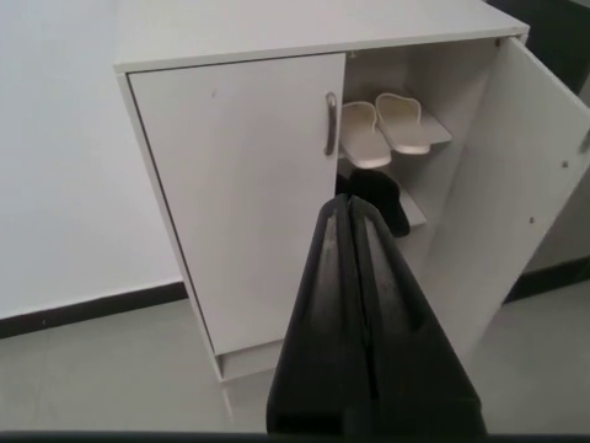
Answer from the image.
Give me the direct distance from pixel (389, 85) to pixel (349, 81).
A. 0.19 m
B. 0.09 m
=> B
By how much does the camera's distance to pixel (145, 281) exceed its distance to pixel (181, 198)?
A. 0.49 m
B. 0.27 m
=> A
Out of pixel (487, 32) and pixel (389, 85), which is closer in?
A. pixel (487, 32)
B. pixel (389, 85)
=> A
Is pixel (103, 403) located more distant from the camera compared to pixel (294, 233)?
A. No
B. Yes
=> B
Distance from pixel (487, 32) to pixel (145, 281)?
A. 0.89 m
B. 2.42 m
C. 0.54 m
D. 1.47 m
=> A
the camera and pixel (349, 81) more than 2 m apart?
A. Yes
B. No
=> B
